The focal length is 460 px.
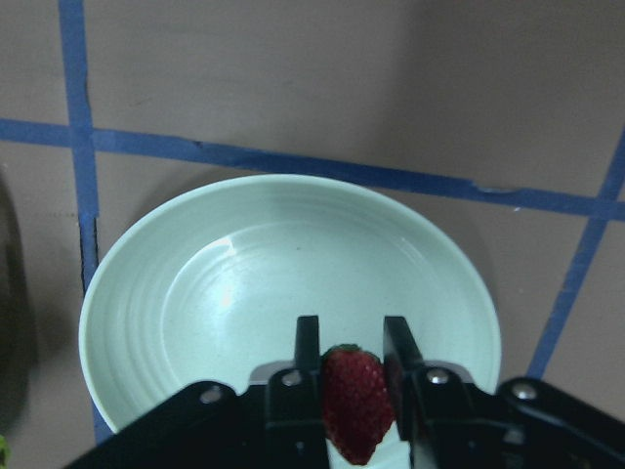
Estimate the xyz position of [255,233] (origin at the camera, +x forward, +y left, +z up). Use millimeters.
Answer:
(209, 30, 0)

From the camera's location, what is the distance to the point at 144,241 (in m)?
0.20

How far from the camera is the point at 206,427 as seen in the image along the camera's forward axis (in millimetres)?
101

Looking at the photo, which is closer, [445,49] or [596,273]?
[445,49]

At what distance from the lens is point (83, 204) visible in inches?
8.32

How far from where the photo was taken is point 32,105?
0.19 m

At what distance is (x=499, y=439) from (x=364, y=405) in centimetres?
5.8

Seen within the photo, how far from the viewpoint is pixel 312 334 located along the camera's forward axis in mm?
141

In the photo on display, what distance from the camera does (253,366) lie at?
0.798ft

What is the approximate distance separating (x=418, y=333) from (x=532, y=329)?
0.205 feet

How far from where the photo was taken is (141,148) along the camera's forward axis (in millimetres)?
201

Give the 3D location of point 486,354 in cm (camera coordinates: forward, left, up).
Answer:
(22.1, -8.0, -5.9)

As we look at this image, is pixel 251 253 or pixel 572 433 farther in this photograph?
pixel 251 253

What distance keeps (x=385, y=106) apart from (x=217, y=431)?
0.14 metres

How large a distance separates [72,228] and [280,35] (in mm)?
131

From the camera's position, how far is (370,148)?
0.20 metres

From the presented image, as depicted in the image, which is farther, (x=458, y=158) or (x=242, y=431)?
(x=458, y=158)

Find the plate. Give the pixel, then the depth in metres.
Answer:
(226, 284), 0.222 metres

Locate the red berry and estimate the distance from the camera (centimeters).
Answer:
(355, 406), 13.8 centimeters
